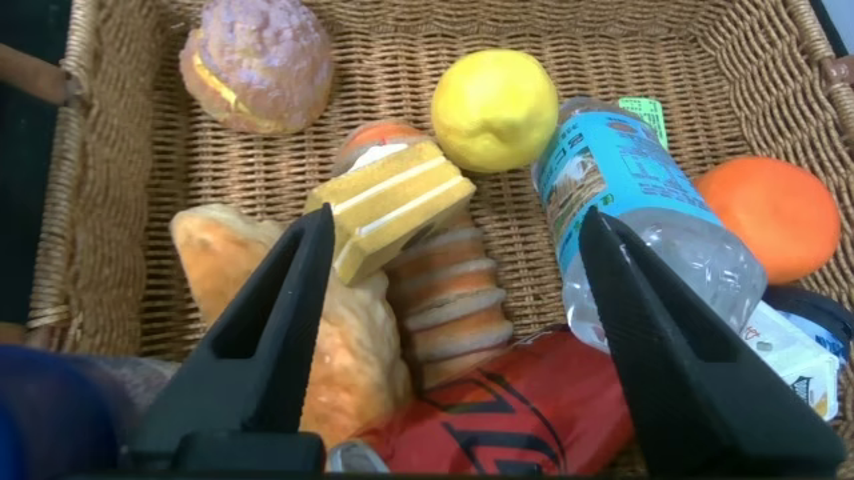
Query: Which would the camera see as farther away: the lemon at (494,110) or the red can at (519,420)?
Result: lemon
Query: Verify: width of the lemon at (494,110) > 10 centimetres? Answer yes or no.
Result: no
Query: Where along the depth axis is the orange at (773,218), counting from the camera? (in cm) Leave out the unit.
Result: 22.0
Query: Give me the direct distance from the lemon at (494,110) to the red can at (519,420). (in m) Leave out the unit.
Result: 0.136
